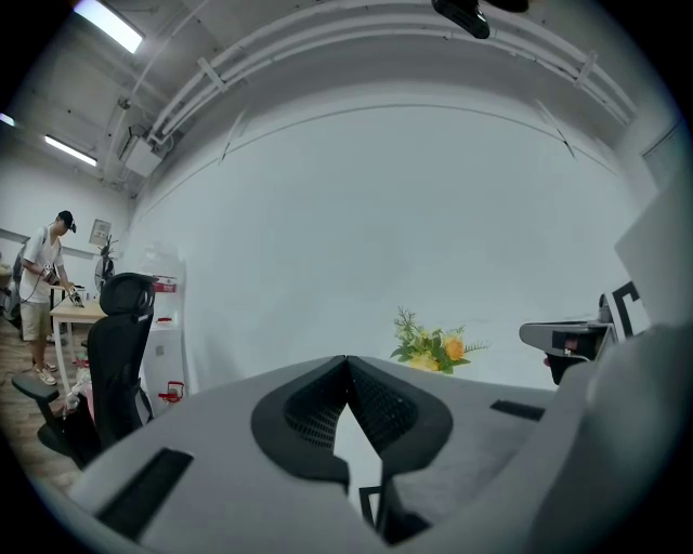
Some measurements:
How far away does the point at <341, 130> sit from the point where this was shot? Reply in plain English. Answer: The distance between the lens and the point at <341, 130> is 27.5 in.
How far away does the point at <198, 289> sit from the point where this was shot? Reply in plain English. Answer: The distance between the lens and the point at <198, 289> is 31.5 in.
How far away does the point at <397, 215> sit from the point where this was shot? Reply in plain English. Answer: The distance between the lens and the point at <397, 215> is 22.2 in.
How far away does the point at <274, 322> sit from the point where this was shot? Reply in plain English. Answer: The distance between the lens and the point at <274, 322> is 24.6 in.
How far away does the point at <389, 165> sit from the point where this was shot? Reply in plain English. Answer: The distance between the lens and the point at <389, 165> is 23.7 in.
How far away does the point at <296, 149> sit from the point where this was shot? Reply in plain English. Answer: The distance between the lens and the point at <296, 149> is 29.6 in.
